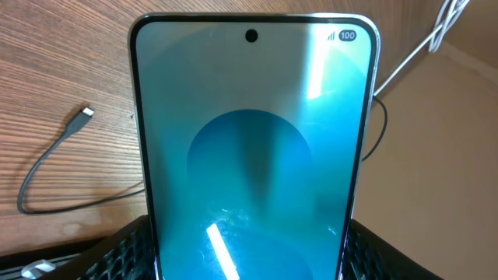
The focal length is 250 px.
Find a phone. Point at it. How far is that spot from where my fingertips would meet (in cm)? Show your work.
Where the fingertips would meet: pixel (247, 229), depth ≈ 9.5 cm
Phone: pixel (253, 82), depth ≈ 7.5 cm
Ahead = object depth − fingertip depth = 7.5 − 9.5 = -2.0 cm
Right of the fingertips ≈ 0.2 cm
Down from the fingertips ≈ -5.1 cm
Total distance = √(ahead² + right² + down²) = √((-2.0)² + 0.2² + (-5.1)²) = 5.5 cm
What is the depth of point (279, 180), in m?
0.085
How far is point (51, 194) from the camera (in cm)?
29.0
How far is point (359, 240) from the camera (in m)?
0.079
